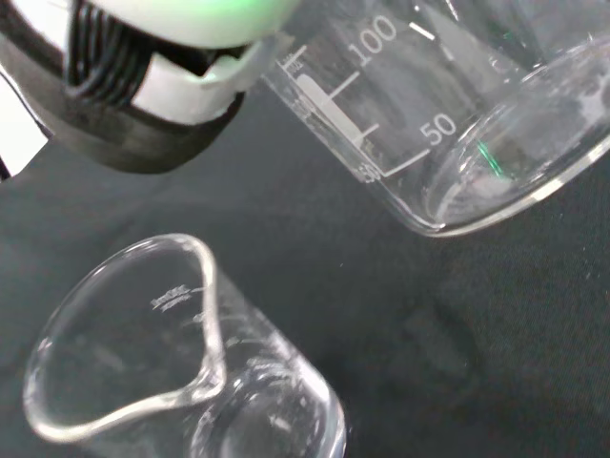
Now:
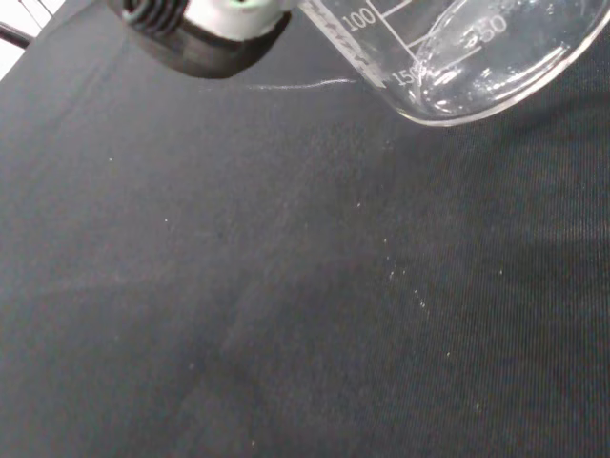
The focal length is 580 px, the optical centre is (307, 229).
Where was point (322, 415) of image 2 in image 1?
[525, 356]
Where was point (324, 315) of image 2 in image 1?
[530, 289]
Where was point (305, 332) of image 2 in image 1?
[512, 297]
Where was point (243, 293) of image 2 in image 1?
[457, 255]
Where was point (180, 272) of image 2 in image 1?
[398, 226]
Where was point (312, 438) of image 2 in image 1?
[516, 369]
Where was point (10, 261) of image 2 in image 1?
[230, 177]
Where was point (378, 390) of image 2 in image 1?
[573, 350]
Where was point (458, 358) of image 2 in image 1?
out of view
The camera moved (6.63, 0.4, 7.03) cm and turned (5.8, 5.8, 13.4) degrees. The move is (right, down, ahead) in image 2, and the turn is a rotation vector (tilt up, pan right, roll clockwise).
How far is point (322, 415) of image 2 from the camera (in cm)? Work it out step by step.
Match in image 1: (525, 356)
Lens distortion: small
Without the rotation = (525, 356) rotated by (-5.8, -5.8, -13.4) degrees = (494, 366)
Parallax in x = 494 − 322 = 172 px
Pixels from centre = 494 − 307 = 187 px
Depth = (focal length × move right − pixels from centre × move ahead) ÷ parallax = (580 × 6.63 − 187 × 7.03) ÷ 172 = (3845.4 − 1314.61) ÷ 172 = 2530.79 ÷ 172 = 14.7 cm
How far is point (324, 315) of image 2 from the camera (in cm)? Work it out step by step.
Match in image 1: (530, 289)
Lens distortion: small
Without the rotation = (530, 289) rotated by (-5.8, -5.8, -13.4) degrees = (482, 300)
Parallax in x = 482 − 324 = 158 px
Pixels from centre = 482 − 307 = 175 px
Depth = (focal length × move right − pixels from centre × move ahead) ÷ parallax = (580 × 6.63 − 175 × 7.03) ÷ 158 = (3845.4 − 1230.25) ÷ 158 = 2615.15 ÷ 158 = 16.6 cm
